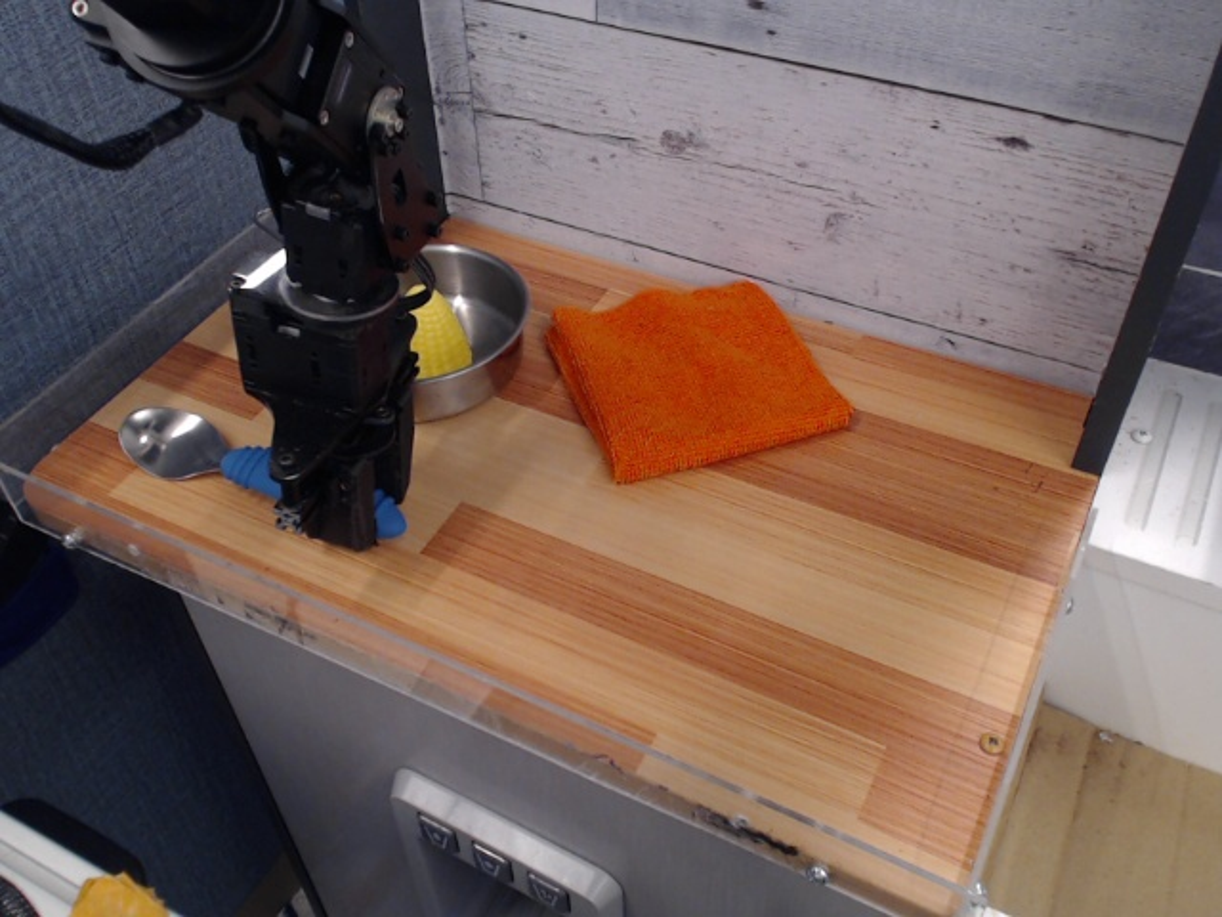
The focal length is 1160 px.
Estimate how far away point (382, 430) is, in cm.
45.5
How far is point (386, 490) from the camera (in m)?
0.476
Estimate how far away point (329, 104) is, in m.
0.315
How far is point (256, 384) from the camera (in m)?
0.418
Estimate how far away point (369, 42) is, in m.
0.324
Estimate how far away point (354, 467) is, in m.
0.416
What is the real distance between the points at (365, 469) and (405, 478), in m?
0.051
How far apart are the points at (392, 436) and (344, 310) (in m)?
0.082
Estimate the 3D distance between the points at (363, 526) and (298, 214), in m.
0.124
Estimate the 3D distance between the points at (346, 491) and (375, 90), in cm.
14.8
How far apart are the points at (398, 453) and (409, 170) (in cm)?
12.9
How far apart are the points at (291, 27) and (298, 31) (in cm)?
0.2
